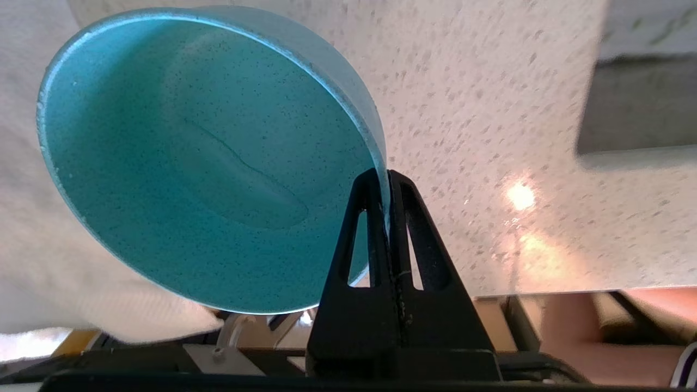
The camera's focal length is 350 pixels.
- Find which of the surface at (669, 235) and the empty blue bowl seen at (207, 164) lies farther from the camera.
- the surface at (669, 235)
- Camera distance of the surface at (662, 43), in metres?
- about 0.185 metres
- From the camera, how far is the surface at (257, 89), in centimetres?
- about 14.4 centimetres
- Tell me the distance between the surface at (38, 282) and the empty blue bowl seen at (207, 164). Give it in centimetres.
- about 22.9 centimetres
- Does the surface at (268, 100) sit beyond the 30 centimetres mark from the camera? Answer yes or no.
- no
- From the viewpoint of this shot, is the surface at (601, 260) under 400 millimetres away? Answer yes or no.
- yes
